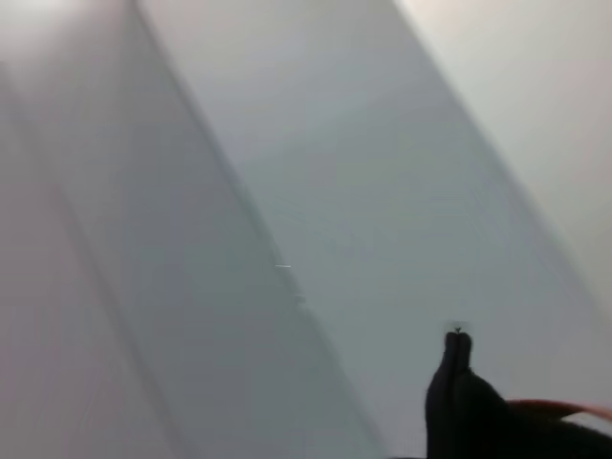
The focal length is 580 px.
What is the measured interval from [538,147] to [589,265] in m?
0.211

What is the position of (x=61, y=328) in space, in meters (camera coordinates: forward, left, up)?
(0.545, 0.220, -0.089)

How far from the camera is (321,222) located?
3.193 ft

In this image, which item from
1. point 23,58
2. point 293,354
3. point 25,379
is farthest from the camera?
point 293,354

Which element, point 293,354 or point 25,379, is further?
point 293,354

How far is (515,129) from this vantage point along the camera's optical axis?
3.228ft

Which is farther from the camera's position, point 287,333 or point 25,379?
point 287,333

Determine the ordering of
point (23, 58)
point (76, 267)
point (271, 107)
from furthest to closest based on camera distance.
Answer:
1. point (271, 107)
2. point (23, 58)
3. point (76, 267)

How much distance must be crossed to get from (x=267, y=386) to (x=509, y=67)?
26.58 inches

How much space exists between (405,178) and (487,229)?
0.492 feet

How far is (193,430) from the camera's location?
0.622m

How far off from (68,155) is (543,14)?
2.634 feet

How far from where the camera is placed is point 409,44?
37.79 inches

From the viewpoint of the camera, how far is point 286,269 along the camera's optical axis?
0.977 m

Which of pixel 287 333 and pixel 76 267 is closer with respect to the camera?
pixel 76 267

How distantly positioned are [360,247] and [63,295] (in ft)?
1.674

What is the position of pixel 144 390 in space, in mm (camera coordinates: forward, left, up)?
(593, 156, -160)

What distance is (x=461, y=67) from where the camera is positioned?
3.300 ft

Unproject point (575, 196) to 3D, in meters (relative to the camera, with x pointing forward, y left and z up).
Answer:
(0.959, -0.450, 0.059)

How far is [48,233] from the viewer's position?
59.3 cm

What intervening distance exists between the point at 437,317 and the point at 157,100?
555 millimetres

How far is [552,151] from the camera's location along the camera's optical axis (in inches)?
38.61

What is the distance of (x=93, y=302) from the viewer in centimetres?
59.6
